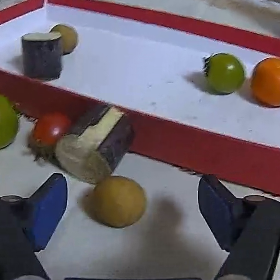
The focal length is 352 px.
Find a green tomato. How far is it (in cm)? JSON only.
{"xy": [224, 72], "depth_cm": 27.7}
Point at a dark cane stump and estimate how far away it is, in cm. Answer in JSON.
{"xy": [42, 55], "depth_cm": 27.2}
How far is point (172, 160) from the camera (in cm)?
20.5
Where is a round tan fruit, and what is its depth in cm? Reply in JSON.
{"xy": [119, 201], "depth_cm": 15.8}
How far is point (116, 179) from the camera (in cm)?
16.5
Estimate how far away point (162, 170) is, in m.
0.20
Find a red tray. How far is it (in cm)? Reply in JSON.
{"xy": [230, 156], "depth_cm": 18.8}
